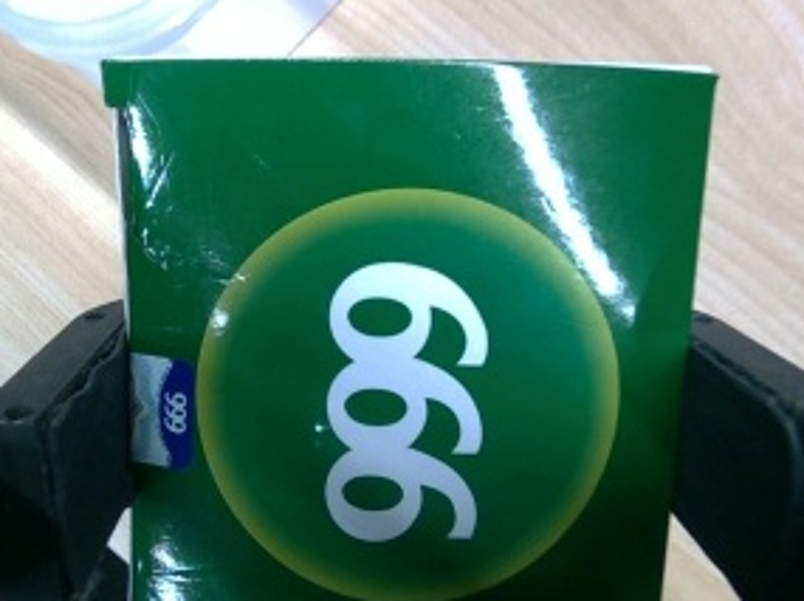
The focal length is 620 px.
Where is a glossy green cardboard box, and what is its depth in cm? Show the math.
Position in the image: (413, 224)
Edge pixels: (131, 344), (686, 344)
Size in pixels = 686 − 131 = 555 px
True size ≈ 7.2 cm
Depth = focal length × true size / size in pixels = 620 × 7.2 / 555 = 8.0 cm
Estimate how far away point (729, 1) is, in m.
0.235
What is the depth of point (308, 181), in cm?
7.6
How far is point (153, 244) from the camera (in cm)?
7.8
